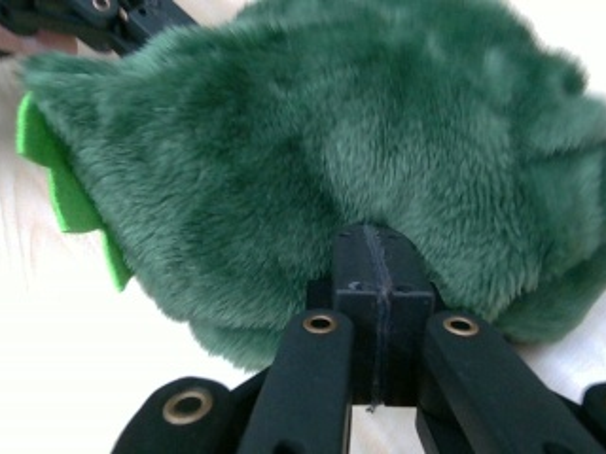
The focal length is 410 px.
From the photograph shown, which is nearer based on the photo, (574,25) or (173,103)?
(173,103)

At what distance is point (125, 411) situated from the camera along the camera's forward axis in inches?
5.56

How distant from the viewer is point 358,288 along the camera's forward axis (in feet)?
0.242

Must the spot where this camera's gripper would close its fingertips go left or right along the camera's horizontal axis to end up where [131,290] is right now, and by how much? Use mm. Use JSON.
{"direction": "left", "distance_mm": 82}

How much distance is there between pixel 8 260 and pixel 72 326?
5.5 centimetres

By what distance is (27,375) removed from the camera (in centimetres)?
15.8

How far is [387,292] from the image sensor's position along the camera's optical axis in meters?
0.072

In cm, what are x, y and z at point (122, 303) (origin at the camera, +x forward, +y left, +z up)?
(16.3, 7.0, -3.0)

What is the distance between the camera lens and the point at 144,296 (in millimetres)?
162

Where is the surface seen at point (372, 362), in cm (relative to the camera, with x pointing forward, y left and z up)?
(7.5, -1.3, -2.5)

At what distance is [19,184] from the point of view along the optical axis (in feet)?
0.701

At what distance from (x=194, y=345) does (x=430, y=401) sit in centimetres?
9.9

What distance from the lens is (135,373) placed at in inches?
5.80

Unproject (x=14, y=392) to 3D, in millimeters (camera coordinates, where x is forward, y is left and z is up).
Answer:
(155, 105, -61)

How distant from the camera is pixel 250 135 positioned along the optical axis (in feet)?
0.362

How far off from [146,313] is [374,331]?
112 mm

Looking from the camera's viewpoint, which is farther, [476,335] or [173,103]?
[173,103]

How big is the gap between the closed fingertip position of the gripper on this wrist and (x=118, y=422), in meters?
0.100

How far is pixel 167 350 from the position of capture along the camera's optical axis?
0.148m

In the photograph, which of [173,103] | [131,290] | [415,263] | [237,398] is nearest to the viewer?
[237,398]

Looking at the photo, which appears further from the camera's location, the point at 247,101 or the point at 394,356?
the point at 247,101

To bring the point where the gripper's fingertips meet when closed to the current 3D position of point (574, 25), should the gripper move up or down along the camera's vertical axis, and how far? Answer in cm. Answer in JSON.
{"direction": "up", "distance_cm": 9.8}

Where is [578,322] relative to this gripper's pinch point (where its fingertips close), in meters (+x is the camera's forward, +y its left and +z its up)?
(0.006, -0.067, -0.022)

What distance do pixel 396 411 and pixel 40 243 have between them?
16.8cm

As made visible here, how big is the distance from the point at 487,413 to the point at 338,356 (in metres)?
0.021

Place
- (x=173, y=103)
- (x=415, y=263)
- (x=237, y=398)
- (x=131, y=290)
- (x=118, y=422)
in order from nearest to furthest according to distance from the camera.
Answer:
(x=237, y=398) < (x=415, y=263) < (x=173, y=103) < (x=118, y=422) < (x=131, y=290)

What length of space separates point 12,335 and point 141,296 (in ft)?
0.181
